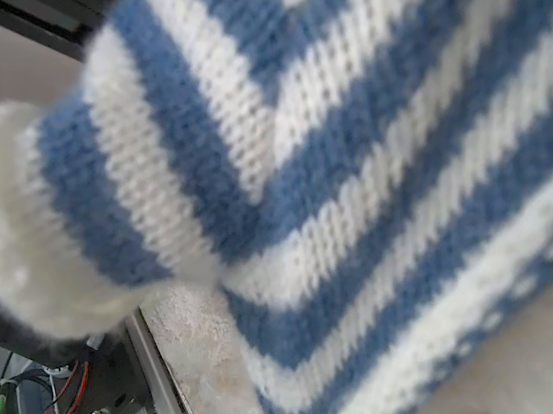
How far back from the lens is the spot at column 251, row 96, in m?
0.061m

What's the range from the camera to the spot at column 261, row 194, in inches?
2.6in

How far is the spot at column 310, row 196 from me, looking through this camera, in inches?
2.5in

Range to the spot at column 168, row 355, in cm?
35.6cm

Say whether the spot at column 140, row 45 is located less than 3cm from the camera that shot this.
no

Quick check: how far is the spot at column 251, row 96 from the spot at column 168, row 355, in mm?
326mm

